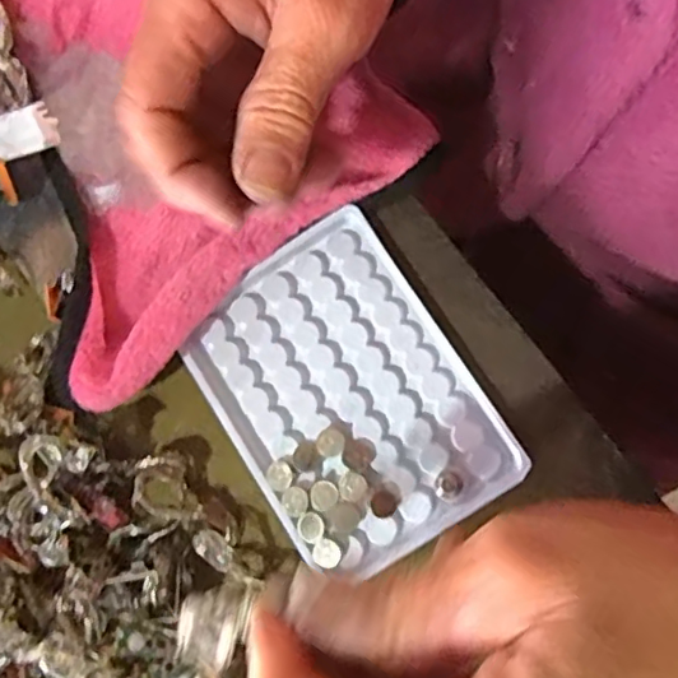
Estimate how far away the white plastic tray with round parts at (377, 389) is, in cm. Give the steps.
Opposite edges: (253, 268), (434, 539)
Real size ≈ 13.2 cm
Size in the image = sqrt((434 - 253)^2 + (539 - 268)^2) = 326 px
Focal length ≈ 720 px
Depth = focal length * real size / size in the image = 720 * 13.2 / 326 = 29.2 cm
